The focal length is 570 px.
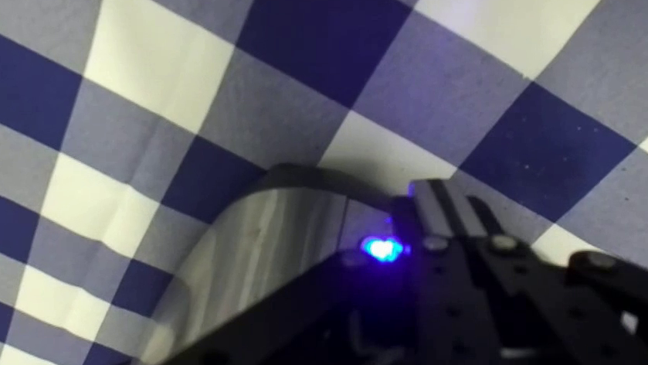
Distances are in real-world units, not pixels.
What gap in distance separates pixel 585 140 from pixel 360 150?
0.074 metres

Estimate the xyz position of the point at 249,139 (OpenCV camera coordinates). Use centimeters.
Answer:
(-2.7, -1.6, 20.4)

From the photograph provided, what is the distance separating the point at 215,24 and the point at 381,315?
10.7 cm

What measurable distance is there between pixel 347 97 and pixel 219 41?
4.5cm

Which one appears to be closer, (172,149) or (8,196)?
(172,149)

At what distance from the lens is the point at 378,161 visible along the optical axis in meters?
0.201

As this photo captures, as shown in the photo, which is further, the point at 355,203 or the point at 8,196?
the point at 8,196

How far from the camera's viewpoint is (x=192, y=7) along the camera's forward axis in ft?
0.575

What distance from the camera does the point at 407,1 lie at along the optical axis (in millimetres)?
163

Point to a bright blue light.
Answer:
(382,249)

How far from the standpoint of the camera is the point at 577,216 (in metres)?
0.201

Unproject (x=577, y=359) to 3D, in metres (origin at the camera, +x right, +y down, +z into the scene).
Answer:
(0.040, 0.028, 0.090)

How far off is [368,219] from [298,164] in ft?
0.132

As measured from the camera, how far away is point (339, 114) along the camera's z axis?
0.628ft

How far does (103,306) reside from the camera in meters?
0.284

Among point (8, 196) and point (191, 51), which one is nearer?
point (191, 51)

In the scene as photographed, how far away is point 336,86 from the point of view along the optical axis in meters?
0.185

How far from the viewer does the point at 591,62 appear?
0.166 m
